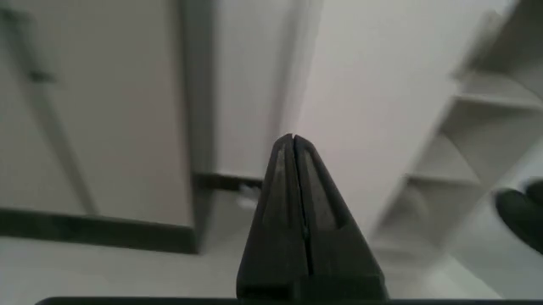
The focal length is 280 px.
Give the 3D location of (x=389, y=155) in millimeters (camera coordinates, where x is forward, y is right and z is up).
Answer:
(558, 240, 2)

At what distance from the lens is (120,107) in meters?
0.49

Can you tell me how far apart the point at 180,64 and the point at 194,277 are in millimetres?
602

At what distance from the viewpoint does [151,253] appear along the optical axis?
0.81 meters

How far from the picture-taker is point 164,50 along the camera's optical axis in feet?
1.38

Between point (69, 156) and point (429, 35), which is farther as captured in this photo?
point (69, 156)

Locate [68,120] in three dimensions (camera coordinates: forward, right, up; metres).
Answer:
(0.515, -0.376, 0.067)

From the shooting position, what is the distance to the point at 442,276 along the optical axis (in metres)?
0.89

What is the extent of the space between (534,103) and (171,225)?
844 mm

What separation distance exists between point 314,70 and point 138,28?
10.63 inches

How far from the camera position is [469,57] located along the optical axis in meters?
0.43

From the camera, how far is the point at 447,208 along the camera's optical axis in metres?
0.78

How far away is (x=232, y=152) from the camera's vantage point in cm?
93.9

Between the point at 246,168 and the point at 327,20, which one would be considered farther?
the point at 246,168

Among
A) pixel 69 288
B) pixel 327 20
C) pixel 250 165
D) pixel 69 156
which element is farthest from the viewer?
pixel 250 165

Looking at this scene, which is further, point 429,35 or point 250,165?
point 250,165

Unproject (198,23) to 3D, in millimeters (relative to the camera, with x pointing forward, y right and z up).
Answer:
(531, -138, 256)

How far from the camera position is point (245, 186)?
3.352 feet

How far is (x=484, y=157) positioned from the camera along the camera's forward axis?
27.00 inches

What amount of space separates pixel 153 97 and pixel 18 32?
0.21m

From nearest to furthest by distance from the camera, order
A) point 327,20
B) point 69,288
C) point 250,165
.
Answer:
point 327,20
point 69,288
point 250,165

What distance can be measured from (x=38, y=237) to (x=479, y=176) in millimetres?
1199

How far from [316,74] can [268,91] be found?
36.4 centimetres
